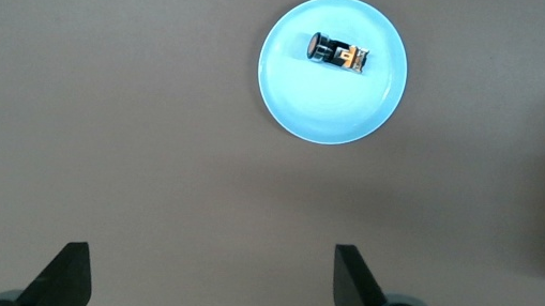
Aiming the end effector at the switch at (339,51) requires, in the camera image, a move up.
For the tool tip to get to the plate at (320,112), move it 11.8 cm right, 2.6 cm up and 38.3 cm forward.
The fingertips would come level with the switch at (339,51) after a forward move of 34.6 cm.
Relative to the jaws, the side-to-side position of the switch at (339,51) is 13.3 cm right.
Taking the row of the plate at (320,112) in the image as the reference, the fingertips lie below it.
